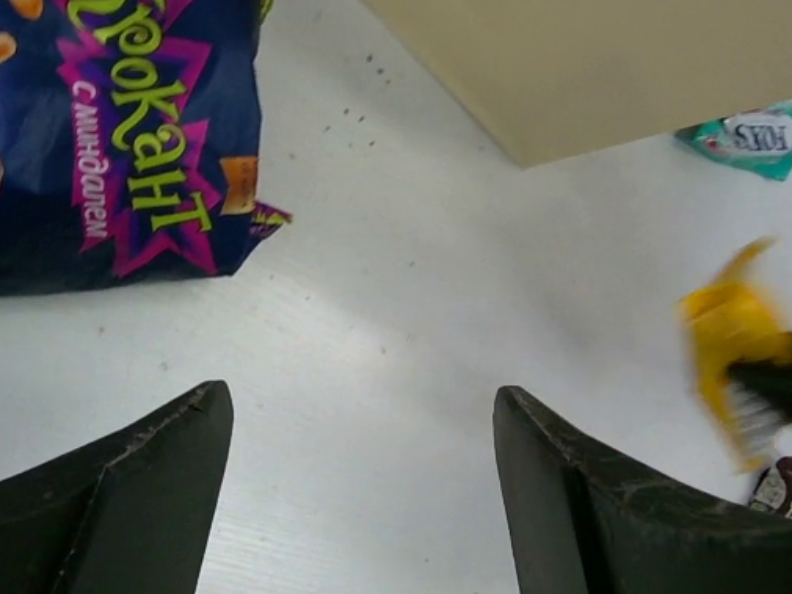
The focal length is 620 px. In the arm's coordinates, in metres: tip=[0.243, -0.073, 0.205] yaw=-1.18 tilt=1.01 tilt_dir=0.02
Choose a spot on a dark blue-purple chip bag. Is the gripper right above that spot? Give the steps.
Dark blue-purple chip bag: pixel (77, 115)
Going straight down, the gripper lands at: (185, 369)
Offset right in the image ≈ -0.056 m
Offset up in the image ≈ 0.099 m
Image right, in the arm's axes = (cos(yaw), sin(yaw)) = (cos(-1.18), sin(-1.18)) = (0.381, -0.925)
Image up, in the arm's axes = (-sin(yaw), cos(yaw)) = (0.925, 0.381)
Move = offset right * image right + offset up * image up = -0.056 * (0.381, -0.925) + 0.099 * (0.925, 0.381) = (0.070, 0.090) m
Goal = tip + move = (0.243, -0.073) + (0.070, 0.090) = (0.313, 0.017) m
Distance to move = sqrt(0.070^2 + 0.090^2) = 0.114 m
Lined up (within 0.02 m)? 0.114 >= 0.02, so no
